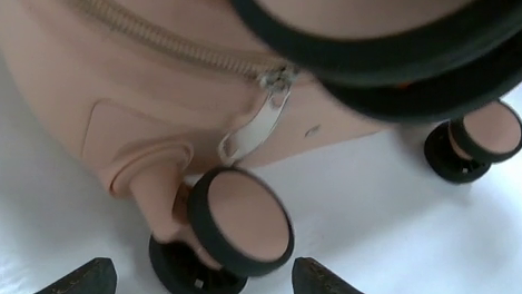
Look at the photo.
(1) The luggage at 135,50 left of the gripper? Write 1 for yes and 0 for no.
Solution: 1
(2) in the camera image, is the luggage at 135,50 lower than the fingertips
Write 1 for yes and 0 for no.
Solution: 0
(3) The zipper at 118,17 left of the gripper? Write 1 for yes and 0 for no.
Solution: 1
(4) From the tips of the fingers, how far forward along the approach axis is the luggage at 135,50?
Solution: 0.022 metres
